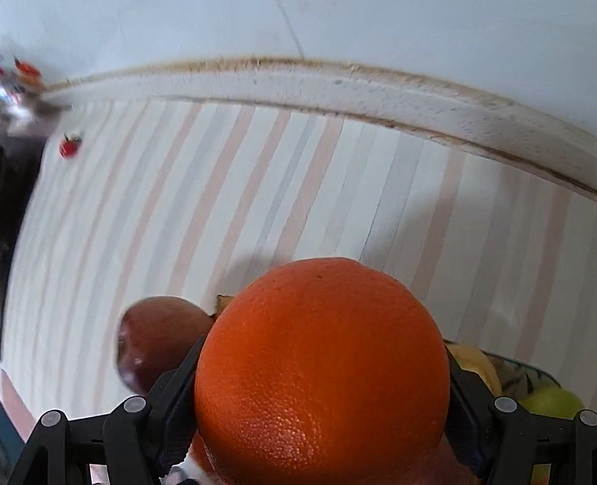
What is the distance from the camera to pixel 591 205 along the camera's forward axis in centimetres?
16.6

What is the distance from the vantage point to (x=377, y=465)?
63 mm

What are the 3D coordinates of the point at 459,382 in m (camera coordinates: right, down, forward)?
(0.046, 0.040, 0.078)

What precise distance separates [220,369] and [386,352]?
1.67 inches

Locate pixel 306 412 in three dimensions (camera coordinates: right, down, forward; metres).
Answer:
(0.001, 0.038, 0.065)

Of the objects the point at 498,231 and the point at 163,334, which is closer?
the point at 163,334

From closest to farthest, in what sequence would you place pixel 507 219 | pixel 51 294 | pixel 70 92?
pixel 507 219 < pixel 51 294 < pixel 70 92

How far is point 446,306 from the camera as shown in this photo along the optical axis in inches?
7.44

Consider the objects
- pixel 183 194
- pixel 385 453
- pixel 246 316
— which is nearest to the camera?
pixel 385 453

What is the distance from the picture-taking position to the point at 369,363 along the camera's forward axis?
7.0cm

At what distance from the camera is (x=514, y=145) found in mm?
181

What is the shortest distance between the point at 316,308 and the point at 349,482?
0.05 m

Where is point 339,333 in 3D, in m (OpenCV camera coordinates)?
(0.010, 0.021, 0.074)

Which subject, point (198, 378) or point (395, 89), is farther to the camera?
point (395, 89)

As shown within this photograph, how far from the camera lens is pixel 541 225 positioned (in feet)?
0.58

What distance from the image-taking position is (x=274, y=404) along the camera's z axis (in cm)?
6.8

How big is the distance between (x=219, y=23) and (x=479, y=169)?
0.21 metres

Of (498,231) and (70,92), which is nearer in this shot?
(498,231)

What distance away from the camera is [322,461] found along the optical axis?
0.203ft

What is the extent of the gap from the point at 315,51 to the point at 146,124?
8.25 inches

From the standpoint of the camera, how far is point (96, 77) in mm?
303

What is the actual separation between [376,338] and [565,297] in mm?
188

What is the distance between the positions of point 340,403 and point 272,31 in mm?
216
